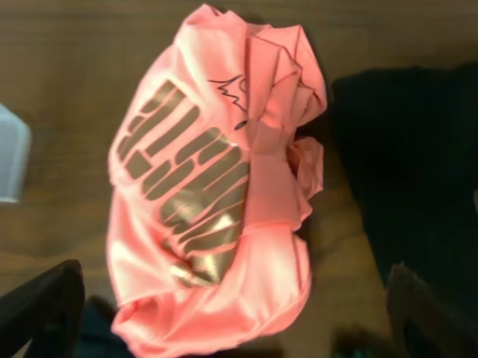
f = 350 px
L/R offset to the cloth at <217, 174> from the tips?

Measured sideways from the fingers, the position of the cloth at <217, 174> is 0.011 metres to the left.

What direction, left or right, puts the gripper in line with the black garment at <447, 133>?

Aligning the TCP with the black garment at <447, 133> requires a shift to the right.

Determine if the end effector, advanced 0.2 metres along its pointing direction, would still be short of the black garment at <447, 133>. True or false?

false

Please report the distance between the lens and the cloth at <217, 174>.

The cloth at <217, 174> is at a depth of 0.212 metres.

